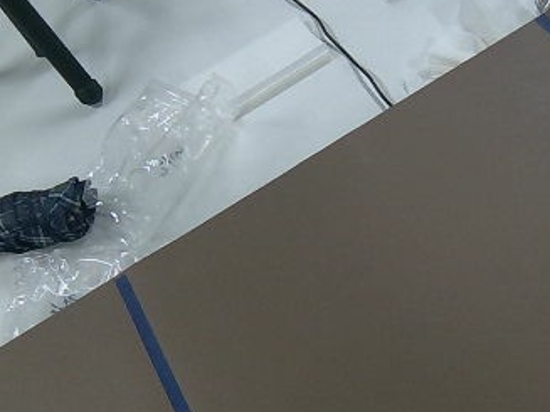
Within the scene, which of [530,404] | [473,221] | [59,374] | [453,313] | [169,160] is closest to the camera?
[530,404]

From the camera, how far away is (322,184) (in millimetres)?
612

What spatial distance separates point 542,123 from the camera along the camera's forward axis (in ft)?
1.903

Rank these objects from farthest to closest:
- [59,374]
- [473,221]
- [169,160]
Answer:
[169,160] > [59,374] > [473,221]

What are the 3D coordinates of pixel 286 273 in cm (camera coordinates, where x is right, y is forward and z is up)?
(0.9, 57.8, -5.0)

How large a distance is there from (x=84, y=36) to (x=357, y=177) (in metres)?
0.495

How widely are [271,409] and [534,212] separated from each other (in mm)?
229

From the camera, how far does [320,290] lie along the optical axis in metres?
0.561

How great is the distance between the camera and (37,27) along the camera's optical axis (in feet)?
2.788

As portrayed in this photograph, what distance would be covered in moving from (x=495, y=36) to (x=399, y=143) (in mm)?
241

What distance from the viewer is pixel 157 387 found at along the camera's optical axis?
559mm

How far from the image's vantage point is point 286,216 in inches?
23.85

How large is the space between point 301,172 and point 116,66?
1.249 feet

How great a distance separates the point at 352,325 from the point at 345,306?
0.052 ft

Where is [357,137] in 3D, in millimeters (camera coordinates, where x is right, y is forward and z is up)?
(66, 627, 55)

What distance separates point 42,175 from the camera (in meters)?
0.859

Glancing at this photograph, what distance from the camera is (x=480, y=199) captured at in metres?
0.561

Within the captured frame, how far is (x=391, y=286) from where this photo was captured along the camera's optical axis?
544mm

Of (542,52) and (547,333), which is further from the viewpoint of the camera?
(542,52)

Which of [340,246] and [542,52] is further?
[542,52]

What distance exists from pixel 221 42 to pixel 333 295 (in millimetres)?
430

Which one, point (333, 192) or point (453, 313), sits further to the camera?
point (333, 192)

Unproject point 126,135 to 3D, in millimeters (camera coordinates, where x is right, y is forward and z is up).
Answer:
(-144, 804, 69)
